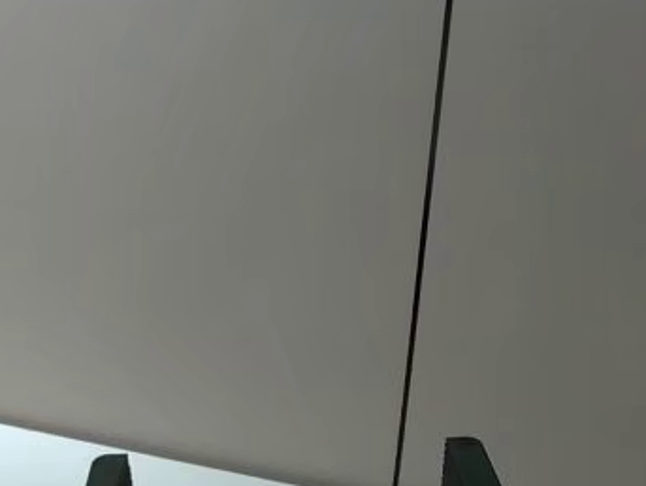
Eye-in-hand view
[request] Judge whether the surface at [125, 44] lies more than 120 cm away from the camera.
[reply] no
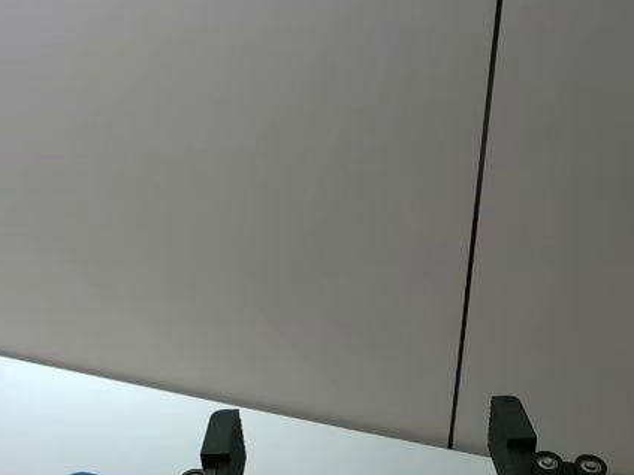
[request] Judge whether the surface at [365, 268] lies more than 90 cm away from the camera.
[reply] no
